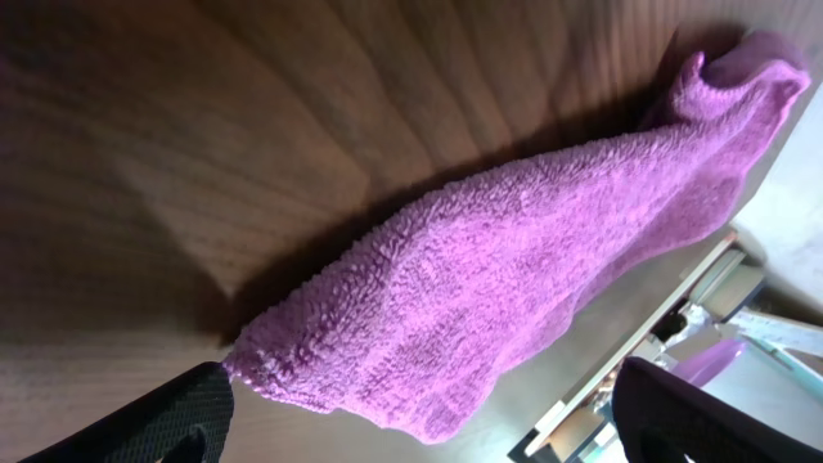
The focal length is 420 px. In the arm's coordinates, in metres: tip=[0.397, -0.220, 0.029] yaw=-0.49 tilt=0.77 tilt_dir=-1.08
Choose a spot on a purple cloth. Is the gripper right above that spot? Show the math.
Purple cloth: at (387, 300)
Where the gripper would land: (356, 312)
Error right in the picture: about 0.010 m
Error up in the picture: about -0.006 m, after correcting for the viewing angle (in raw pixels, the point is above the landing spot)
Picture right, in the arm's axes = (cos(yaw), sin(yaw)) = (cos(-0.49), sin(-0.49)) = (0.882, -0.471)
Picture up, in the arm's axes = (-sin(yaw), cos(yaw)) = (0.471, 0.882)
Move = error right * picture right + error up * picture up = 0.010 * (0.882, -0.471) + (-0.006) * (0.471, 0.882) = (0.006, -0.010) m
Target = tip + move = (0.397, -0.220) + (0.006, -0.010) = (0.403, -0.230) m
Length of the move = sqrt(0.006^2 + (-0.010)^2) = 0.012 m
Lined up (within 0.02 m)? 0.012 < 0.02, so yes
